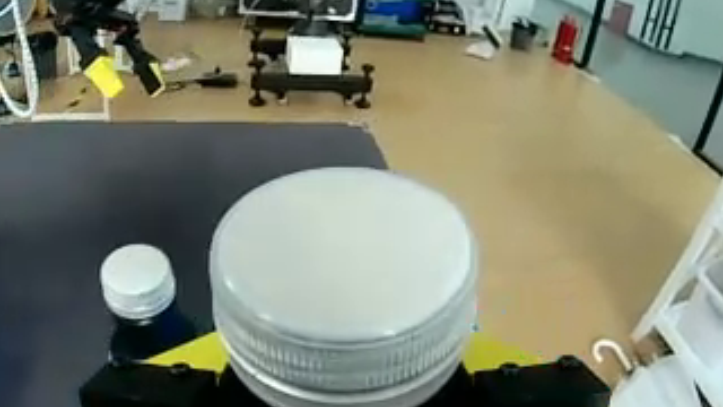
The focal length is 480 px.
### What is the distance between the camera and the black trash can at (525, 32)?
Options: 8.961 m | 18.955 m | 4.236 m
4.236 m

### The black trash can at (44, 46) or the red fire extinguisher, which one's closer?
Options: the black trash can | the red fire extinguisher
the black trash can

